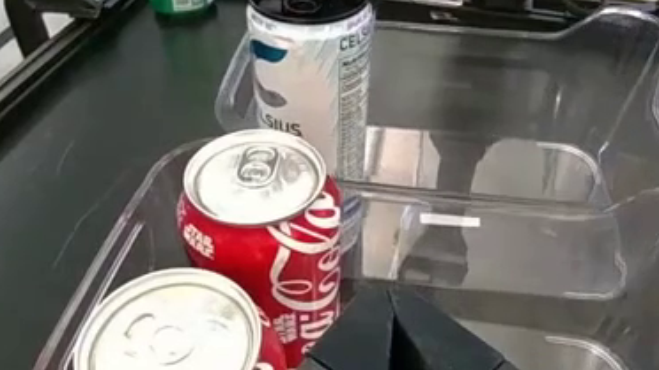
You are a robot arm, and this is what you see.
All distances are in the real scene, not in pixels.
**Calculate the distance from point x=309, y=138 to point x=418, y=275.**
Around 123 mm, point to point.

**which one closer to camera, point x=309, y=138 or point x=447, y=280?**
Point x=309, y=138 is closer to the camera.

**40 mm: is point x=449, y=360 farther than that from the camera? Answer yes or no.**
Yes

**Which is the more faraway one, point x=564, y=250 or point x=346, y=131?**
point x=564, y=250

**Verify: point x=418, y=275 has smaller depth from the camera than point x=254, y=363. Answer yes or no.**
No

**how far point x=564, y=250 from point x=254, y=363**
The distance is about 263 mm.

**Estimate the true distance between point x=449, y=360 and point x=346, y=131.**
About 206 mm, straight-line.

